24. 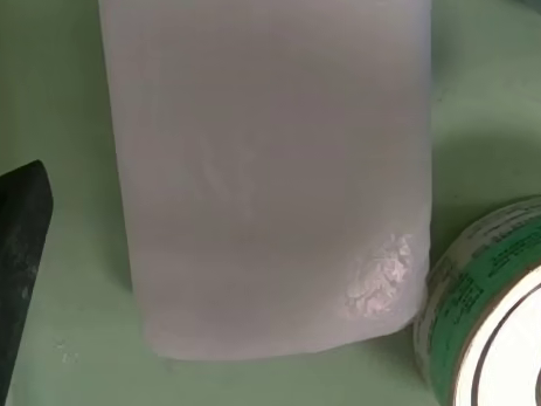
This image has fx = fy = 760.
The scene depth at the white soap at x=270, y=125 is 5.4in.
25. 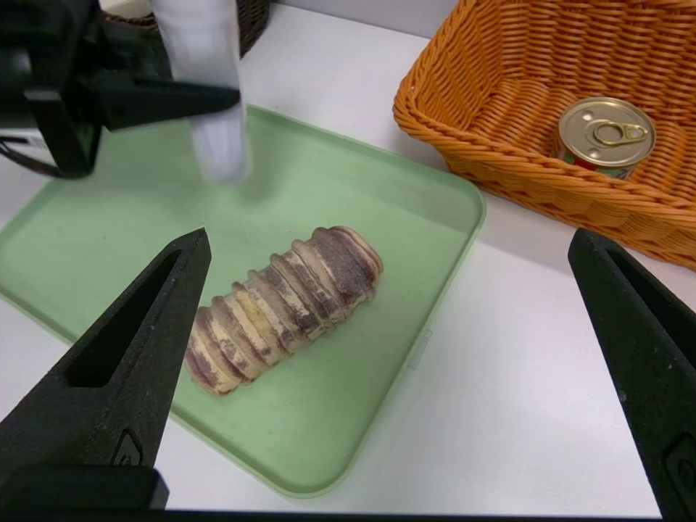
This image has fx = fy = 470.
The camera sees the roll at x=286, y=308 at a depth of 12.3in.
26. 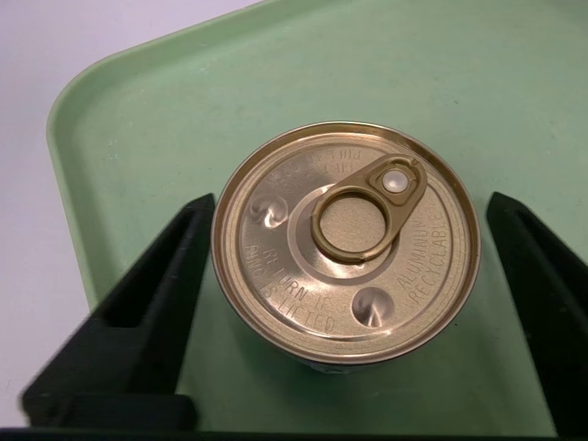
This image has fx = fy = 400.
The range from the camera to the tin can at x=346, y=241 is 3.9in.
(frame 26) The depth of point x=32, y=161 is 6.6in.
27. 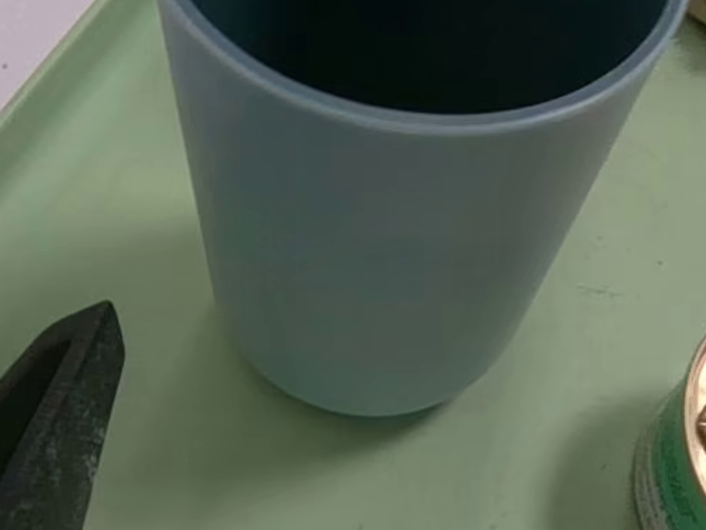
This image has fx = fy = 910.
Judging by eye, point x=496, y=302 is 6.0in from the camera.
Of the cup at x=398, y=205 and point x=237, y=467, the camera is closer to the cup at x=398, y=205.
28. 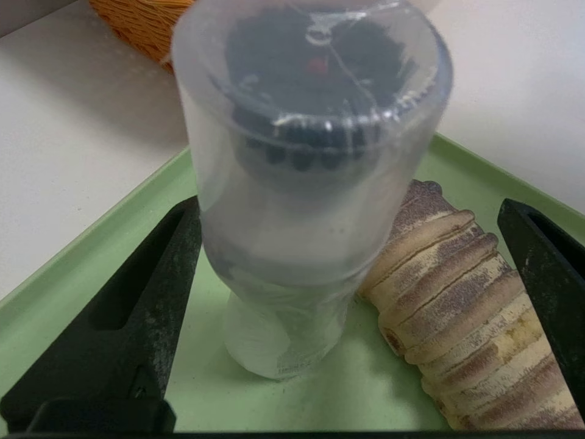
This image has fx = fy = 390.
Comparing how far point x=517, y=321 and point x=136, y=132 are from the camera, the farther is point x=136, y=132.
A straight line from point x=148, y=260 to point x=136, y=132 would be 6.7in long.
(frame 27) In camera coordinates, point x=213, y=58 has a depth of 4.3in.
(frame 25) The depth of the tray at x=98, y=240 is 16.4in.
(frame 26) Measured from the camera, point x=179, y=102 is 6.7in away.
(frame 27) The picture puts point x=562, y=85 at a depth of 6.1in.
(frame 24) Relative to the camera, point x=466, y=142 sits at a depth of 6.7in.
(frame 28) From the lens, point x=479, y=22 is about 12.7in away.
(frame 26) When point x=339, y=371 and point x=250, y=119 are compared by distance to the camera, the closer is point x=339, y=371.
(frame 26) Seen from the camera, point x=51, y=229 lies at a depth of 5.9in.
